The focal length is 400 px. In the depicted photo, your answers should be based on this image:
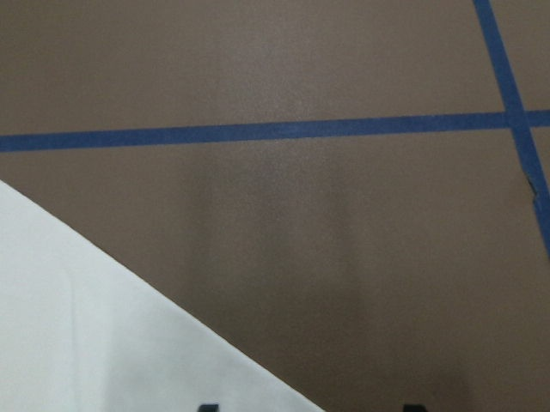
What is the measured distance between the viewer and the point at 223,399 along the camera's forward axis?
159 millimetres

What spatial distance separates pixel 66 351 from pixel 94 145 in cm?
10.0

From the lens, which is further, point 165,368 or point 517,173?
point 517,173

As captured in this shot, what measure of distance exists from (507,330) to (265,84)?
0.17 metres

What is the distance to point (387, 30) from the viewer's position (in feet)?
0.75

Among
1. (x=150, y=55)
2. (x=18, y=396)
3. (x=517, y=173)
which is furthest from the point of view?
(x=150, y=55)

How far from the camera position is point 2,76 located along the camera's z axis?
223mm

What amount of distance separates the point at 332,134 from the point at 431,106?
2.21 inches

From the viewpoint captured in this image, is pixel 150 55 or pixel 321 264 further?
pixel 150 55

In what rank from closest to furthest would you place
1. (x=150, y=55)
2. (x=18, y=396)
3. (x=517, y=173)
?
(x=18, y=396) → (x=517, y=173) → (x=150, y=55)

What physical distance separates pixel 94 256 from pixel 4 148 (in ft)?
0.27

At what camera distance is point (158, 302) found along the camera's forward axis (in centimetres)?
17.4

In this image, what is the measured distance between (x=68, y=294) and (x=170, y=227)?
2.07 inches

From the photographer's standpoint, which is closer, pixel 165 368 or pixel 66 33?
pixel 165 368

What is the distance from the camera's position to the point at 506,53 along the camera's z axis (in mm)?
222

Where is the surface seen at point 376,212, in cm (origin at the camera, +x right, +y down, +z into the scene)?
(4.8, 0.4, 18.9)

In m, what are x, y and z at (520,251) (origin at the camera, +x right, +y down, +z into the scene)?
(0.112, 0.021, 0.181)

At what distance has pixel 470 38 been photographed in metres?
0.23

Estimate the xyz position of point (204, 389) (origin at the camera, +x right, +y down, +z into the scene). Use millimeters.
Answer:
(-29, 75, 161)

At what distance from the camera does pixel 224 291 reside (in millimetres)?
177

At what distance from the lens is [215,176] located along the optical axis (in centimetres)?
19.8

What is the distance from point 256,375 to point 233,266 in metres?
0.05

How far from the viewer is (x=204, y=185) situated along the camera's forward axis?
0.643 feet
